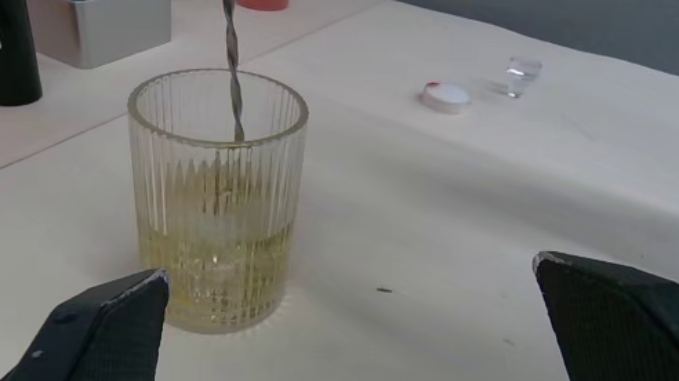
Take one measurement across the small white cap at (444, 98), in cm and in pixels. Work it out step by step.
True span ≈ 4.1 cm
Edge pixels: (420, 93), (469, 103)
Span in the image = √((469 - 420)² + (103 - 93)²) = 50 px
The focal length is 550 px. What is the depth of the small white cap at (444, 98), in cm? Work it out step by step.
Depth = focal length × true span / span in the image = 550 × 4.1 / 50 = 45.1 cm
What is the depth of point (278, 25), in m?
0.59
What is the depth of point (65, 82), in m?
0.43
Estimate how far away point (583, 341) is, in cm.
8.7
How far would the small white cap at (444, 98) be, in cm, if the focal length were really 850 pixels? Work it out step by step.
Depth = focal length × true span / span in the image = 850 × 4.1 / 50 = 69.7 cm
